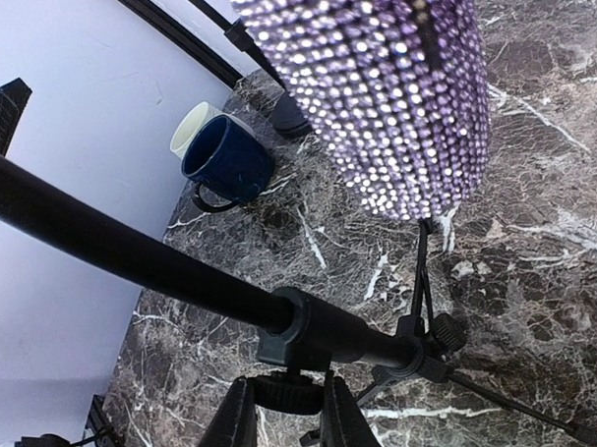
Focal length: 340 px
For this image, determine the depth of pixel x=349, y=323. Answer in cm.
It's 10.3 centimeters away.
What's the length of the vector from pixel x=561, y=244 to pixel x=116, y=26 (cm)?
It's about 74.2 centimeters.
Can you tell how much farther the camera is from pixel x=116, y=26 than from pixel x=431, y=279 (cm)?
by 28.6 centimeters
Compute the depth of pixel x=70, y=124 in camera coordinates. Answer in cm.
47.2 centimeters or so.
